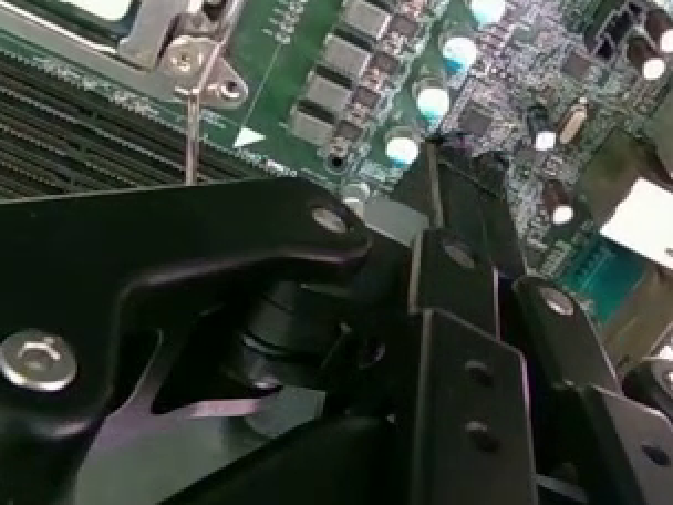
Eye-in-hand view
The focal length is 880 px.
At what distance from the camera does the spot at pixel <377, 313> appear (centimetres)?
About 11.1 cm
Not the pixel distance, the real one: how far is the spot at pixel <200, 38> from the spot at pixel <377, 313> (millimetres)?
About 119 mm
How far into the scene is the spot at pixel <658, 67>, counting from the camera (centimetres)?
About 19.6 cm
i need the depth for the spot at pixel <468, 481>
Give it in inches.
About 3.0 in
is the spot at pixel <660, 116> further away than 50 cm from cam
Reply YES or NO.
NO
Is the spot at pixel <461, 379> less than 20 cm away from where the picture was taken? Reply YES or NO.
YES
